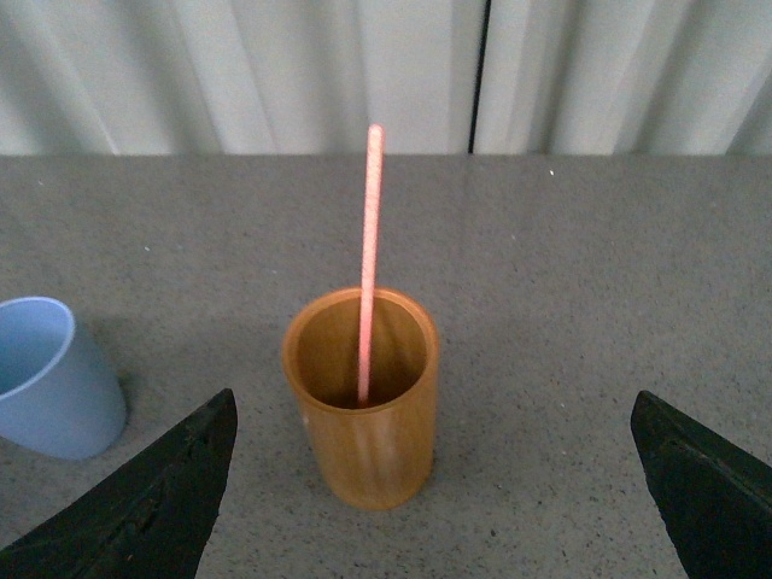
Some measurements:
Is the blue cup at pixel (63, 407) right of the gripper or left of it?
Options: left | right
left
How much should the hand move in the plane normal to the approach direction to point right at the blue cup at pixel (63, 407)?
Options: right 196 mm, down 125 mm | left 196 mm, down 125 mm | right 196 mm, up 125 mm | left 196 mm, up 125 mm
left 196 mm, down 125 mm
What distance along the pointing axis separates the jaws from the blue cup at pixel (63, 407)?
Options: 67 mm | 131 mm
131 mm
